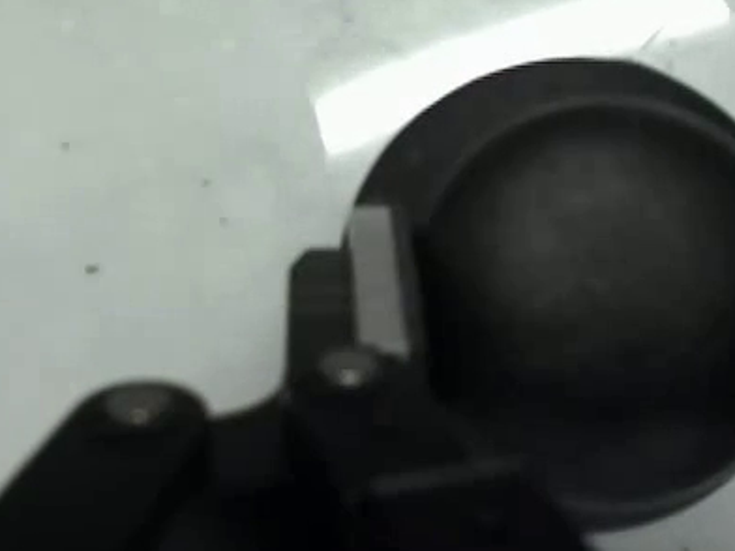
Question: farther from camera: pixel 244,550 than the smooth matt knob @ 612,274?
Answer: no

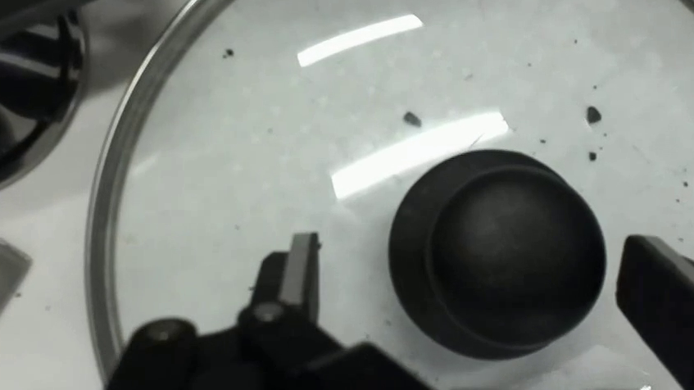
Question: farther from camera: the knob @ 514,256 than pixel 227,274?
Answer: no

